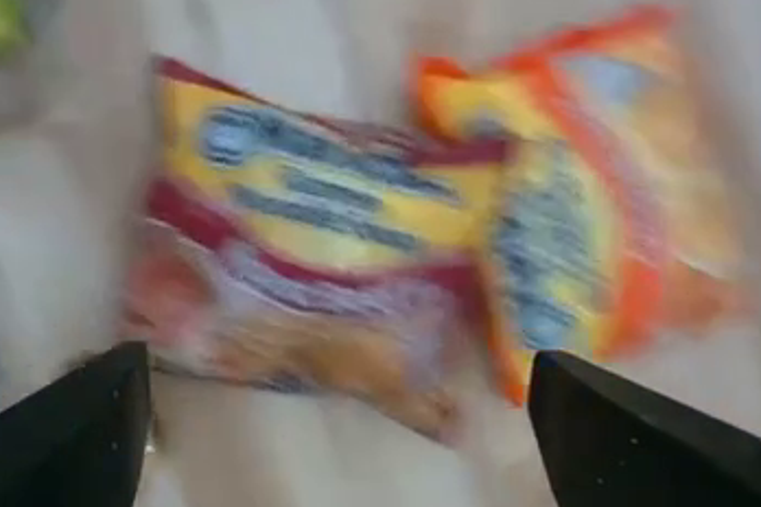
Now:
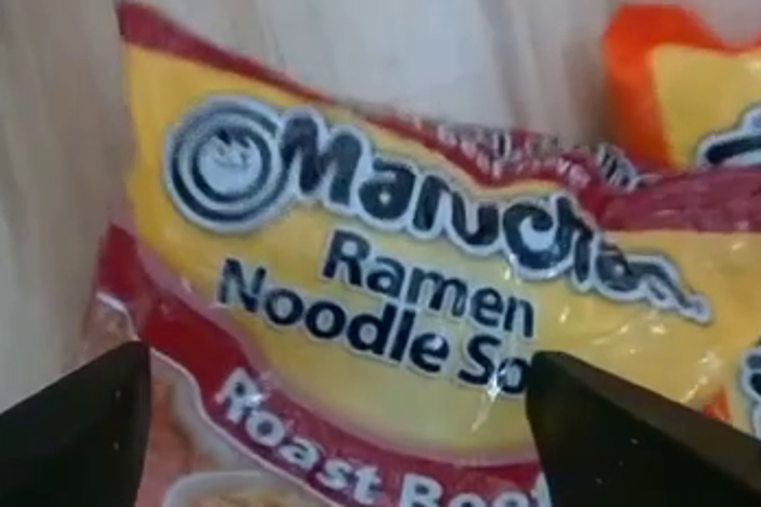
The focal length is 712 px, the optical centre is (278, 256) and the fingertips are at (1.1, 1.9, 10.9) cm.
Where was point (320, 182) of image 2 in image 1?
[277, 144]
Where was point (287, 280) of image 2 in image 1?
[263, 192]
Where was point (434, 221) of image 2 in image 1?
[334, 161]
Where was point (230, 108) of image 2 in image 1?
[227, 109]
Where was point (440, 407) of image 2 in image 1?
[341, 248]
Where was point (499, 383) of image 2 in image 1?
[368, 235]
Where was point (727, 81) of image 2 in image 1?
[473, 96]
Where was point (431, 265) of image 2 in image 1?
[332, 180]
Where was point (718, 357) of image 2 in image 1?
[472, 225]
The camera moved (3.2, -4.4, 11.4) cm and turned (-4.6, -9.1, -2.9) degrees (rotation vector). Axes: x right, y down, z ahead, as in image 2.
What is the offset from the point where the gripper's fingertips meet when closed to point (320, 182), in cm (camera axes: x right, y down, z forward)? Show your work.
In image 1: (277, 144)
Lens distortion: small
Without the rotation = (277, 144) rotated by (4.6, 9.1, 2.9) degrees = (399, 86)
Shift in y = 86 - 182 = -96 px
Pixels from centre = 86 - 256 = -170 px
Depth = (focal length * move down - pixels from centre * move ahead) / shift = (712 * (-4.4) - (-170) * 11.4) / (-96) = (-3132.8 - (-1938)) / (-96) = -1194.8 / (-96) = 12.4 cm
Right of the camera = (x - centre x) * depth / focal length = (320 - 278) * 12.4 / 712 = 0.7 cm
Down from the camera = (y - centre y) * depth / focal length = (182 - 256) * 12.4 / 712 = -1.3 cm
From the fingertips = (right, down, depth) - fingertips = (0.7, -1.3, 12.4) - (1.1, 1.9, 10.9) = (-0.4, -3.2, 1.5) cm
Would the fingertips close on that exact spot? no
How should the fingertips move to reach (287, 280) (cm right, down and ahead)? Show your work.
In image 1: (263, 192)
Lens distortion: small
Without the rotation = (263, 192) rotated by (4.6, 9.1, 2.9) degrees = (382, 135)
Shift in y = 135 - 280 = -145 px
Pixels from centre = 135 - 256 = -121 px
Depth = (focal length * move down - pixels from centre * move ahead) / shift = (712 * (-4.4) - (-121) * 11.4) / (-145) = (-3132.8 - (-1379.4)) / (-145) = -1753.4 / (-145) = 12.1 cm
Right of the camera = (x - centre x) * depth / focal length = (287 - 278) * 12.1 / 712 = 0.2 cm
Down from the camera = (y - centre y) * depth / focal length = (280 - 256) * 12.1 / 712 = 0.4 cm
From the fingertips = (right, down, depth) - fingertips = (0.2, 0.4, 12.1) - (1.1, 1.9, 10.9) = (-0.9, -1.5, 1.2) cm
Would the fingertips close on that exact spot? no
